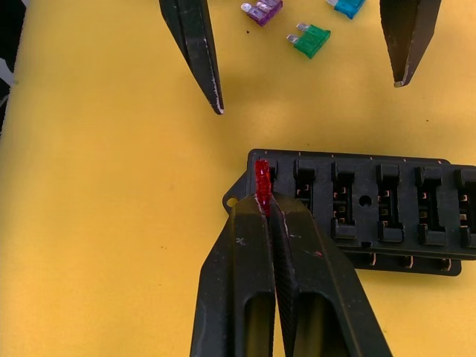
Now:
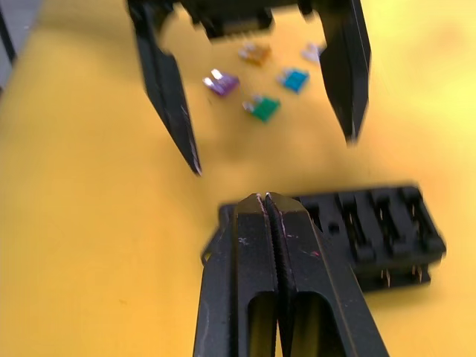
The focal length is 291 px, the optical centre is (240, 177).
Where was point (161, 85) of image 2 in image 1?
[181, 10]
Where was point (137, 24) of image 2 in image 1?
out of view
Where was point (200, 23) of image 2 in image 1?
out of view
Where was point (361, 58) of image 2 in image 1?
out of view
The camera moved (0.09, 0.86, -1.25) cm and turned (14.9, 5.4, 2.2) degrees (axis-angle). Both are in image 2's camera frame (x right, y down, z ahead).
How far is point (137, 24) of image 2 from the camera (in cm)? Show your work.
In image 1: out of view, so can't triangulate
Depth by eye ~ 12.3 cm
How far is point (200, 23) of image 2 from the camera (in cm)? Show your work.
In image 1: out of view, so can't triangulate
Depth by eye ~ 13.5 cm
